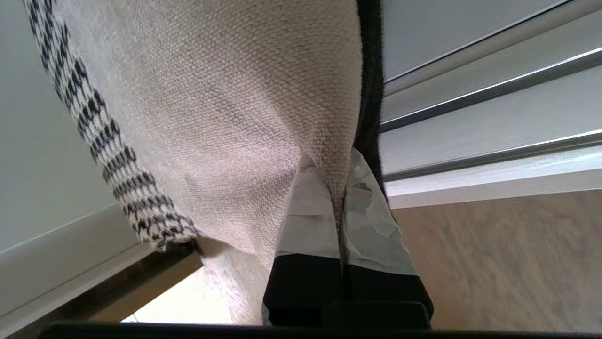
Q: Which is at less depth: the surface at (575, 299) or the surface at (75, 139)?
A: The surface at (575, 299).
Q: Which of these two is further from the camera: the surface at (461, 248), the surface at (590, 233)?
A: Looks like the surface at (461, 248).
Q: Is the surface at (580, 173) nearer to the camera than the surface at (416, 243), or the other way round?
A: the surface at (580, 173)
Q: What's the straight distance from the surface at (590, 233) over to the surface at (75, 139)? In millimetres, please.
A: That's roughly 708 mm.
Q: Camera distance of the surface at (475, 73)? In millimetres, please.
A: 189 mm.
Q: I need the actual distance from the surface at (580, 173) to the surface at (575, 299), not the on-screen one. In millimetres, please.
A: They're about 162 mm apart.
